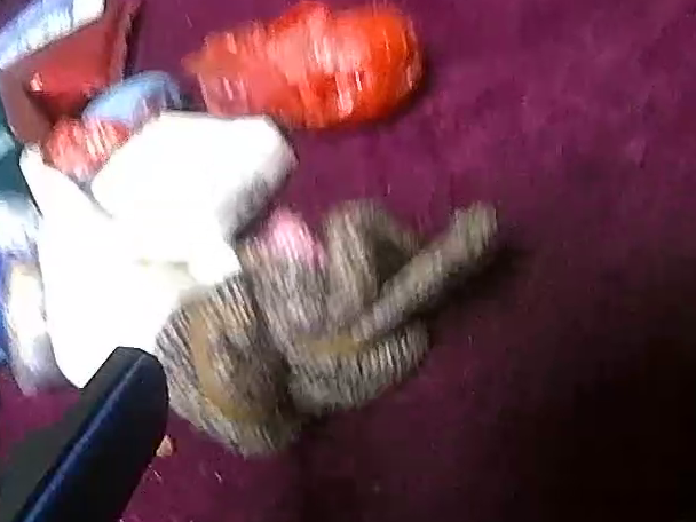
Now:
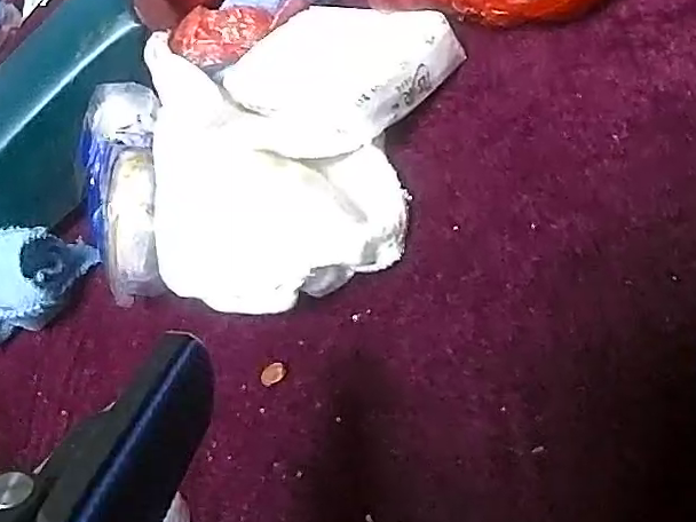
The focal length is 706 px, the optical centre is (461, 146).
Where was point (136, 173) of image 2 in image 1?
[27, 280]
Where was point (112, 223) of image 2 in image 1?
[11, 326]
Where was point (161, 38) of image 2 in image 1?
[34, 149]
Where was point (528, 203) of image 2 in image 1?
hidden
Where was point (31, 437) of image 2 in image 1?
out of view
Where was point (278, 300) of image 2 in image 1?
hidden
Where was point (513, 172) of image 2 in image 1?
hidden
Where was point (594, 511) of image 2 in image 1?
out of view
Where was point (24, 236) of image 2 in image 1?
out of view
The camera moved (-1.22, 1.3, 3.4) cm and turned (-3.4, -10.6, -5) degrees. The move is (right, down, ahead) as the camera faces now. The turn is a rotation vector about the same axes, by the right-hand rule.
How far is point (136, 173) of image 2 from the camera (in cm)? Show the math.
Match in image 1: (27, 280)
Lens distortion: too large to triangulate
Estimated depth ≈ 18.6 cm
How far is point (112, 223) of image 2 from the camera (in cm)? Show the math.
Match in image 1: (11, 326)
Lens distortion: too large to triangulate
Estimated depth ≈ 18.7 cm
